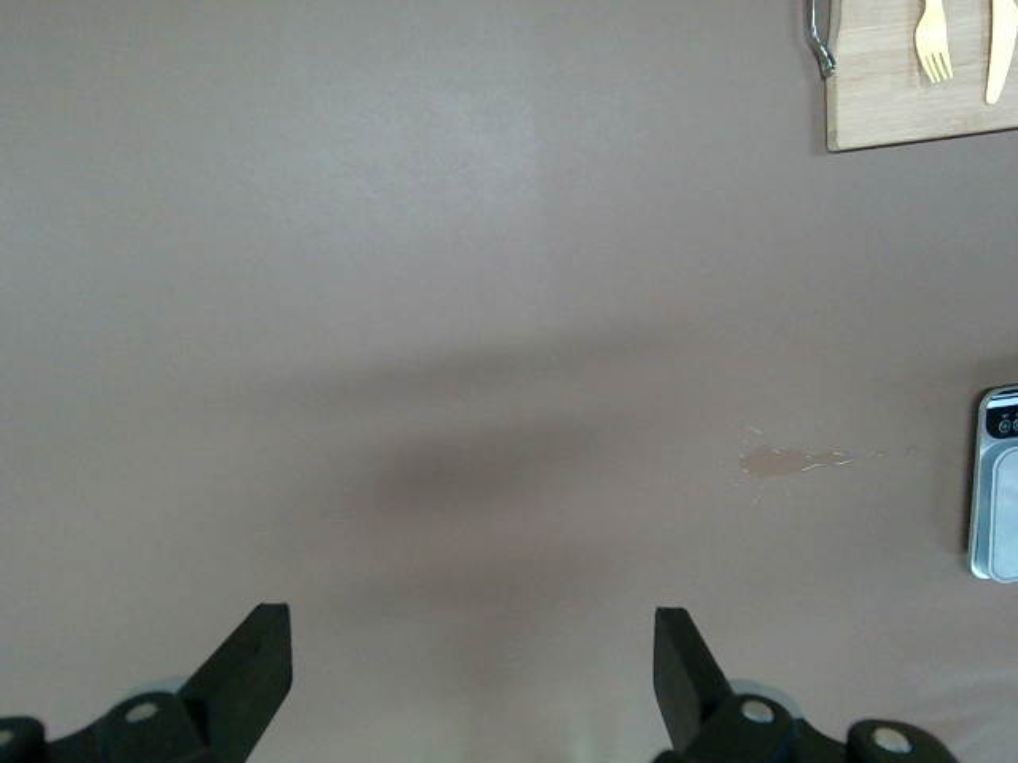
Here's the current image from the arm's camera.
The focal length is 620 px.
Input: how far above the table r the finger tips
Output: 393 millimetres
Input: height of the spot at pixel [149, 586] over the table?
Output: 0 millimetres
